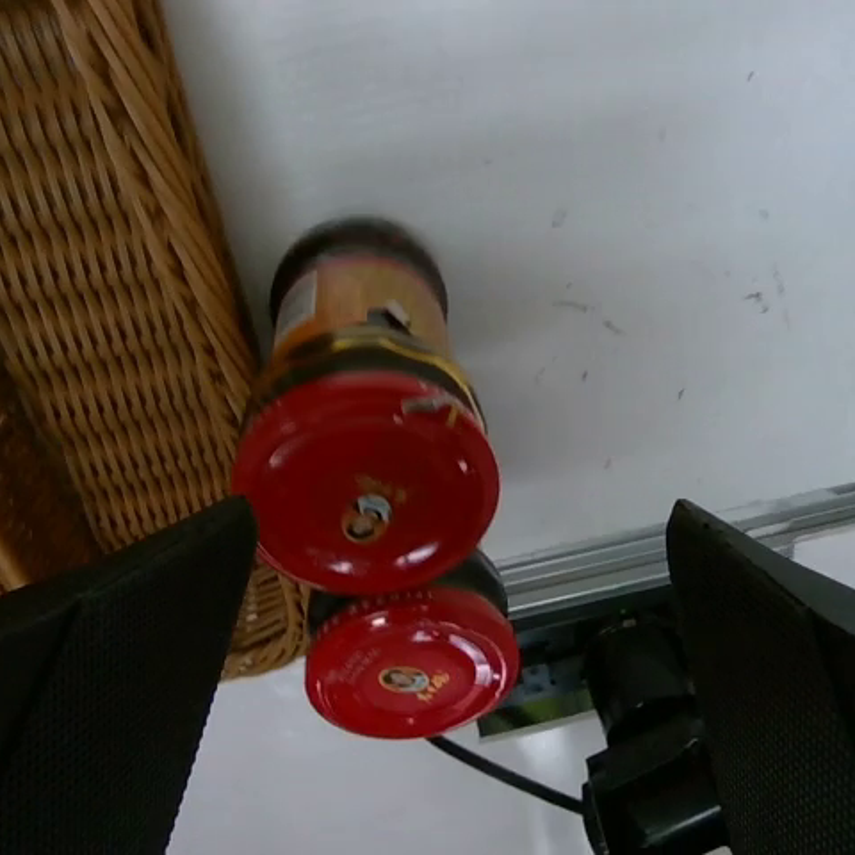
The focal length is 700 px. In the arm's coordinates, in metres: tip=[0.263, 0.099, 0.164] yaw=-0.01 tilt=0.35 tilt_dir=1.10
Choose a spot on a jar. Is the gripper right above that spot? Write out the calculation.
Jar: pixel (367, 472)
Where the gripper would land: (448, 462)
Offset right in the image ≈ -0.019 m
Offset up in the image ≈ -0.001 m
Image right, in the arm's axes = (cos(yaw), sin(yaw)) = (cos(-0.01), sin(-0.01)) = (1.000, -0.010)
Image up, in the arm's axes = (-sin(yaw), cos(yaw)) = (0.010, 1.000)
Move = offset right * image right + offset up * image up = -0.019 * (1.000, -0.010) + (-0.001) * (0.010, 1.000) = (-0.019, -0.001) m
New position = tip + move = (0.263, 0.099) + (-0.019, -0.001) = (0.244, 0.098) m
Length of the move = sqrt((-0.019)^2 + (-0.001)^2) = 0.019 m
Lined up (within 0.02 m)? 0.019 < 0.02, so yes
